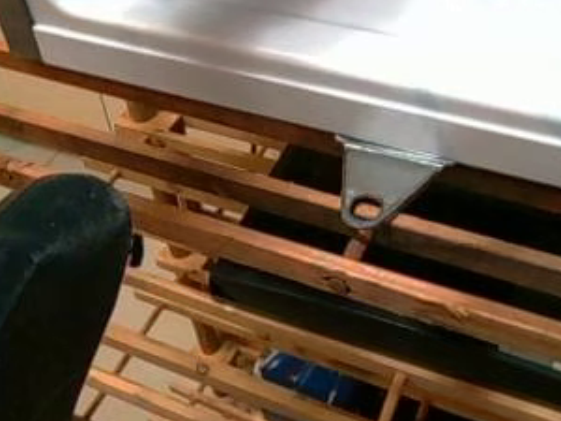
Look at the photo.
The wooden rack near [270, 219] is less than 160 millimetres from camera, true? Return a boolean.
False
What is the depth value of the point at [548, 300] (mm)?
Roughly 280 millimetres.
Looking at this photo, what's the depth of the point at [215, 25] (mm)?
Roughly 325 millimetres.
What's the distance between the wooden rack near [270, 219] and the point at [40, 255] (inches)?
Roughly 9.6 inches.
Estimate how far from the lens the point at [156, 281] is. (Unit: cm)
Roughly 55.6 centimetres.
